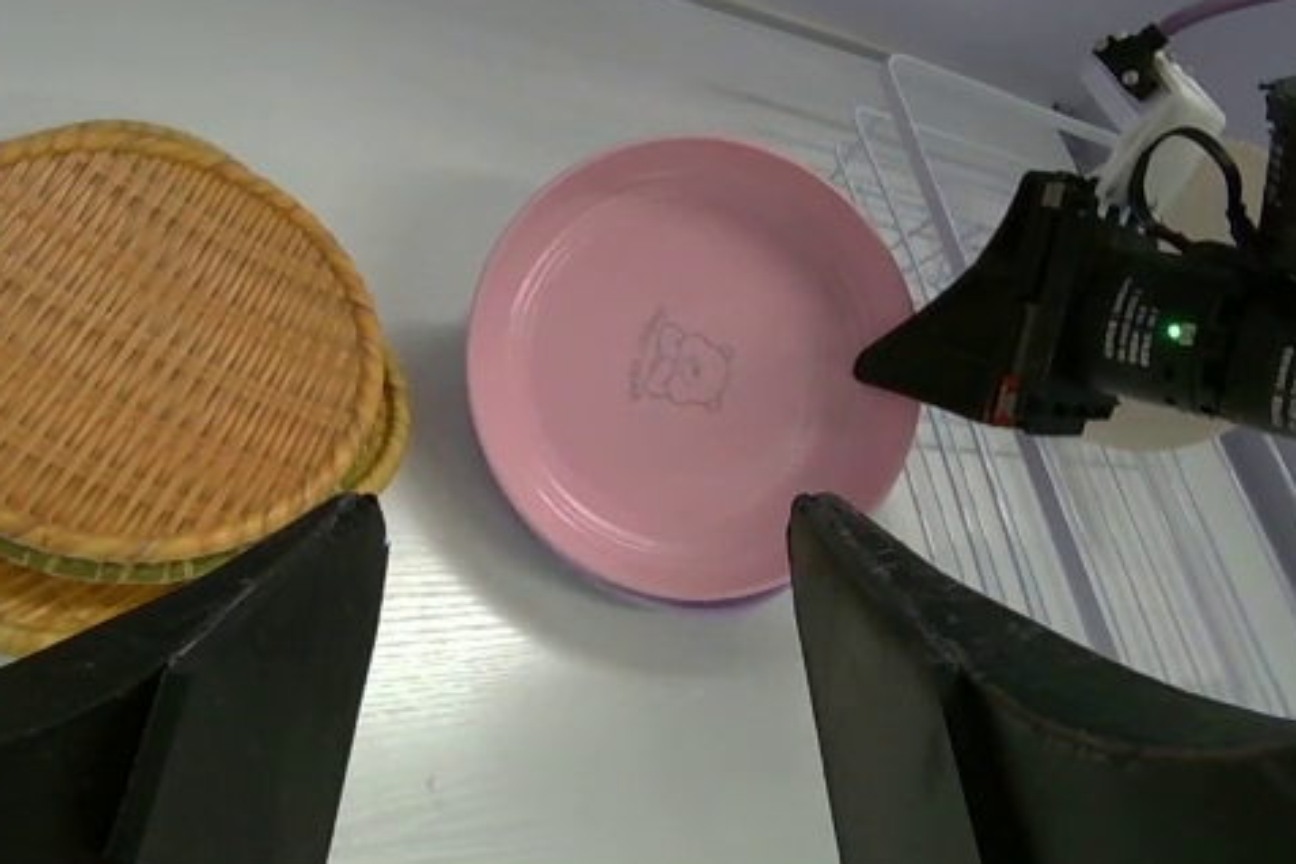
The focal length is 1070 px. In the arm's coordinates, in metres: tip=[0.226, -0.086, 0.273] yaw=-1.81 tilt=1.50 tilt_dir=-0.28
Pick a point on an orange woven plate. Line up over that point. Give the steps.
Orange woven plate: pixel (112, 351)
Going straight down, the gripper lands at: (216, 850)
Gap right in the picture ≈ -0.075 m
Gap up in the picture ≈ 0.159 m
Picture right, in the arm's axes = (cos(yaw), sin(yaw)) = (cos(-1.81), sin(-1.81)) = (-0.237, -0.972)
Picture up, in the arm's axes = (-sin(yaw), cos(yaw)) = (0.972, -0.237)
Move = gap right · picture right + gap up · picture up = -0.075 · (-0.237, -0.972) + 0.159 · (0.972, -0.237) = (0.172, 0.035) m
New position = tip + move = (0.226, -0.086) + (0.172, 0.035) = (0.398, -0.051) m
Length of the move = √(0.172² + 0.035²) = 0.176 m
Lined up to begin with (within 0.02 m)? 0.176 ≥ 0.02, so no
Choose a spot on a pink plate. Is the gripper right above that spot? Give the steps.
Pink plate: pixel (680, 300)
Going straight down, the gripper lands at: (216, 850)
Gap right in the picture ≈ 0.137 m
Gap up in the picture ≈ 0.228 m
Picture right, in the arm's axes = (cos(yaw), sin(yaw)) = (cos(-1.81), sin(-1.81)) = (-0.237, -0.972)
Picture up, in the arm's axes = (-sin(yaw), cos(yaw)) = (0.972, -0.237)
Move = gap right · picture right + gap up · picture up = 0.137 · (-0.237, -0.972) + 0.228 · (0.972, -0.237) = (0.189, -0.187) m
New position = tip + move = (0.226, -0.086) + (0.189, -0.187) = (0.415, -0.273) m
Length of the move = √(0.189² + (-0.187)²) = 0.266 m
Lined up (within 0.02 m)? 0.266 ≥ 0.02, so no
